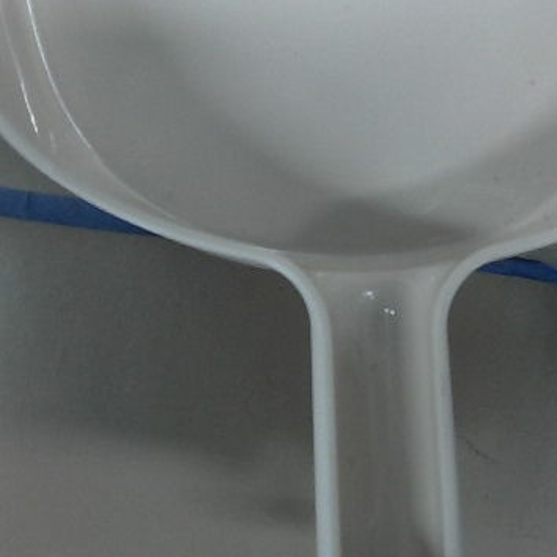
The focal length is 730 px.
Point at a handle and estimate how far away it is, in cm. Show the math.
Position in the image: (387, 521)
Edges: (317, 514), (457, 509)
Apparent span = sqrt((457 - 317)^2 + (514 - 509)^2) = 140 px
Physical span: about 3.0 cm
Distance = focal length * physical span / apparent span = 730 * 3.0 / 140 = 15.6 cm
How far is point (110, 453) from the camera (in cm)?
26.5
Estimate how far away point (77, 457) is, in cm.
26.5
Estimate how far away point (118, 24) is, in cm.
21.2
